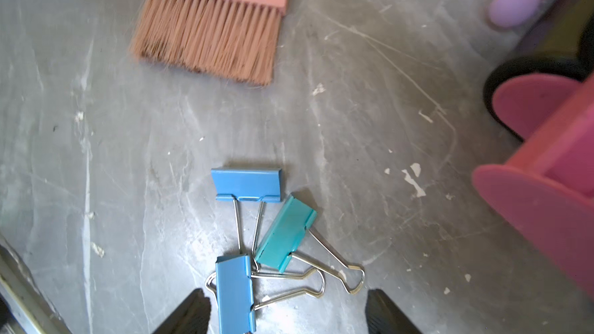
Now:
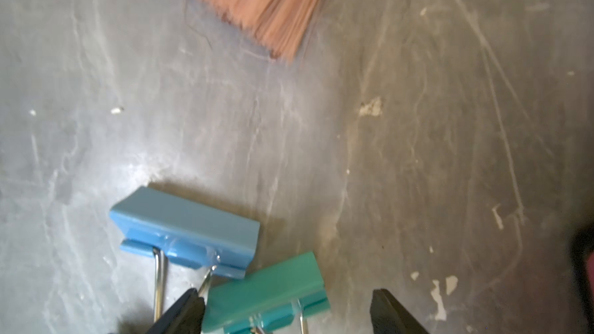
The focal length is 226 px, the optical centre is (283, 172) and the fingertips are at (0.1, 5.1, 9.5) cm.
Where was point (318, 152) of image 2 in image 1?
[299, 121]
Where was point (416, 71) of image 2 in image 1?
[334, 63]
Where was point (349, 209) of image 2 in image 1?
[328, 144]
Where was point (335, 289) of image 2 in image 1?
[338, 195]
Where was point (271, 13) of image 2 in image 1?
[255, 69]
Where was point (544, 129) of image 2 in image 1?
[425, 58]
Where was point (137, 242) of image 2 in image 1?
[223, 194]
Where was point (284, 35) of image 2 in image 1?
[263, 74]
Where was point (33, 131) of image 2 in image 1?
[170, 161]
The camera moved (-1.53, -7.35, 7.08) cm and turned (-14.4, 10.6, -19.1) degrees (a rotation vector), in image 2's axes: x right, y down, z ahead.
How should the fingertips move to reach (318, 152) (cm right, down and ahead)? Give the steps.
Same point in image 1: (299, 121)
Lens distortion: small
With the camera's turn undone = (299, 121) rotated by (14.4, -10.6, 19.1) degrees = (284, 59)
Shift in y = 59 − 152 = -93 px
Pixels from centre = 59 − 172 = -113 px
Depth = (focal length × move down − pixels from centre × move ahead) ÷ shift = (226 × (-7.35) − (-113) × 7.08) ÷ (-93) = (-1661.1 − (-800.04)) ÷ (-93) = -861.06 ÷ (-93) = 9.3 cm
Right of the camera = (x − centre x) × depth ÷ focal length = (318 − 283) × 9.3 ÷ 226 = 1.4 cm
Down from the camera = (y − centre y) × depth ÷ focal length = (152 − 172) × 9.3 ÷ 226 = -0.8 cm
Offset = (right, down, depth) − fingertips = (1.4, -0.8, 9.3) − (0.1, 5.1, 9.5) = (1.3, -5.9, -0.2) cm
Between the fingers? no
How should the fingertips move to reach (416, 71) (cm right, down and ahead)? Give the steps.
Same point in image 1: (334, 63)
Lens distortion: small, but non-square pixels can throw off triangulation
Depth by eye ≈ 9.7 cm
Right of the camera ≈ 5.7 cm
Down from the camera ≈ -4.0 cm
Offset = (right, down, depth) − fingertips = (5.7, -4.0, 9.7) − (0.1, 5.1, 9.5) = (5.6, -9.1, 0.2) cm
Between the fingers? no
